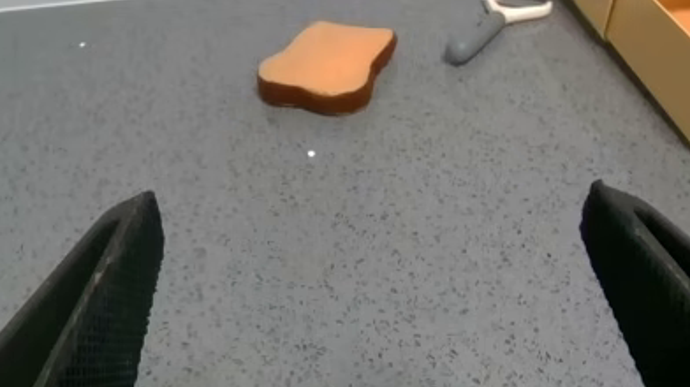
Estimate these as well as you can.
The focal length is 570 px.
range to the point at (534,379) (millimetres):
273
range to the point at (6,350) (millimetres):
76
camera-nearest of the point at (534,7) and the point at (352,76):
point at (352,76)
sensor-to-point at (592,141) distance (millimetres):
410
